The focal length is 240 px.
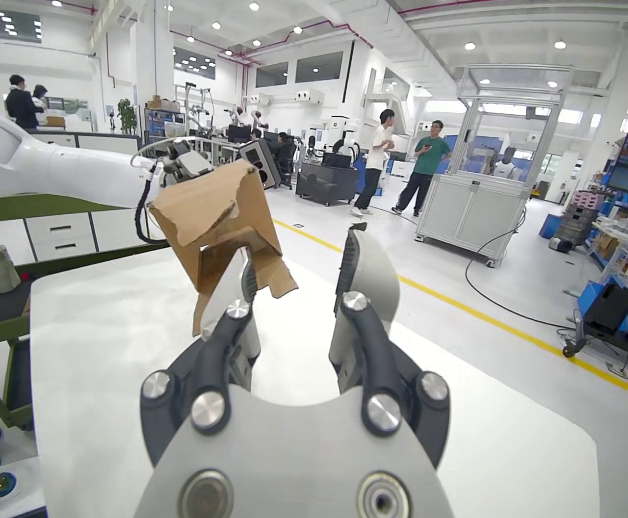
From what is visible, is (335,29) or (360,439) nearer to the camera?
(360,439)

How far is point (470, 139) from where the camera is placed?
2729mm

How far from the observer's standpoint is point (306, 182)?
459.8 cm

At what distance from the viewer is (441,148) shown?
358.7 centimetres

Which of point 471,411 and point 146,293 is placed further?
point 146,293

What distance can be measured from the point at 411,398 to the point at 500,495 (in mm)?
395

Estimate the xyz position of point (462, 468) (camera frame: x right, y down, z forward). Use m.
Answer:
(0.214, 0.285, 0.292)

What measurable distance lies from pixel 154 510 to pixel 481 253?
3.445m

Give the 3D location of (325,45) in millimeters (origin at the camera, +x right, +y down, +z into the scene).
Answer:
(574, -5383, 5840)

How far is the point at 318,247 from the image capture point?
2640 millimetres

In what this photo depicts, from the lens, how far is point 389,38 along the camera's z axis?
4.373 meters

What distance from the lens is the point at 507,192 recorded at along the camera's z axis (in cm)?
242.2

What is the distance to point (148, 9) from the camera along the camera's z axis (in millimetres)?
4079

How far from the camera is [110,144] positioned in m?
1.274

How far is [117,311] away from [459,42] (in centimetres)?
694.2

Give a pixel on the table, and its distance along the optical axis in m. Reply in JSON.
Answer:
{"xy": [122, 353], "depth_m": 0.396}

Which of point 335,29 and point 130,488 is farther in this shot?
point 335,29

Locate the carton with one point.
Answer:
[216, 211]

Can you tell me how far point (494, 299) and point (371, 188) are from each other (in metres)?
2.500
